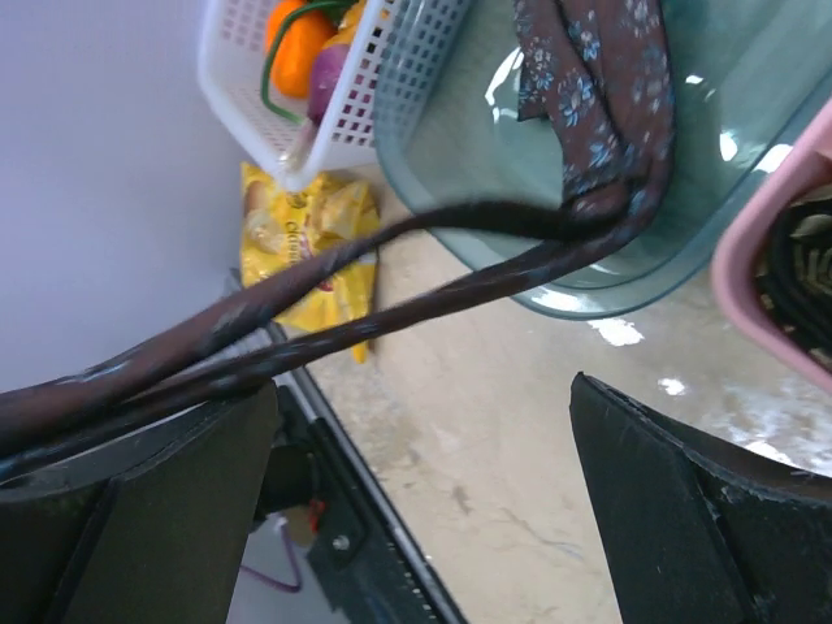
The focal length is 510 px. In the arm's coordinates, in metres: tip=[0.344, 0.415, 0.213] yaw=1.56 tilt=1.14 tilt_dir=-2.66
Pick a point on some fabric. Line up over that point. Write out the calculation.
Fabric: pixel (596, 70)
Going straight down, the gripper lands at: (673, 364)
Error right in the image ≈ -0.019 m
Error up in the image ≈ 0.157 m
Image right, in the arm's axes = (cos(yaw), sin(yaw)) = (cos(1.56), sin(1.56)) = (0.011, 1.000)
Image up, in the arm's axes = (-sin(yaw), cos(yaw)) = (-1.000, 0.011)
Move = error right × image right + error up × image up = -0.019 × (0.011, 1.000) + 0.157 × (-1.000, 0.011) = (-0.157, -0.017) m
Target = tip + move = (0.344, 0.415) + (-0.157, -0.017) = (0.187, 0.398) m
Length of the move = √((-0.157)² + (-0.017)²) = 0.158 m
Lined up to begin with (within 0.02 m)? 0.158 ≥ 0.02, so no
